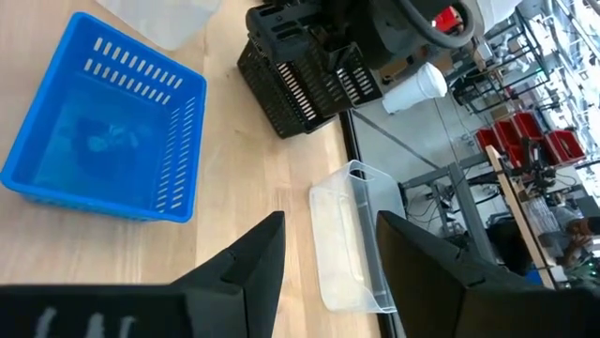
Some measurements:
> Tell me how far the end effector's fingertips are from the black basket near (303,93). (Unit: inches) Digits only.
12.6
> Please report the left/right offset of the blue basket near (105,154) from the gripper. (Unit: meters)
left: 0.180
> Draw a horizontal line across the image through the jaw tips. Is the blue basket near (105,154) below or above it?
above
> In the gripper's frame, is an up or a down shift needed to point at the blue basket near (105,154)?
down
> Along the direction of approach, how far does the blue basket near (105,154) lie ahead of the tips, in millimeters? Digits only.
151
